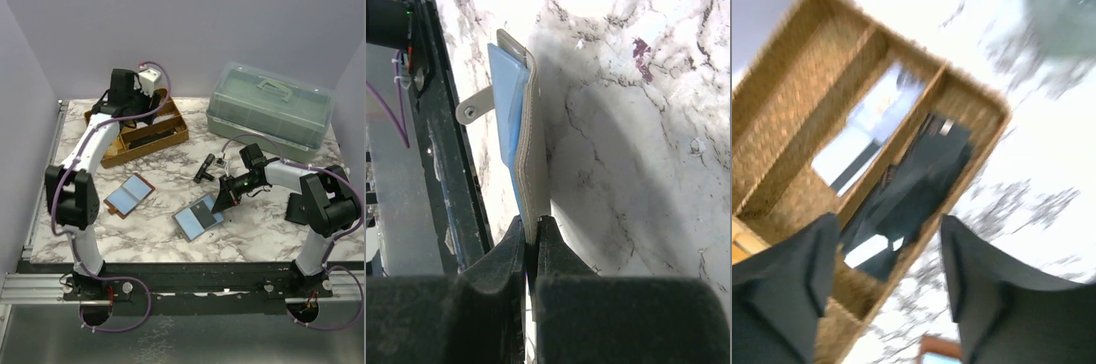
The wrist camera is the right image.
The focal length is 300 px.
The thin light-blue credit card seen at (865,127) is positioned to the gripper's left.
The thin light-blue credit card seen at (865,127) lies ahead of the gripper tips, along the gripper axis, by 0.19 m.
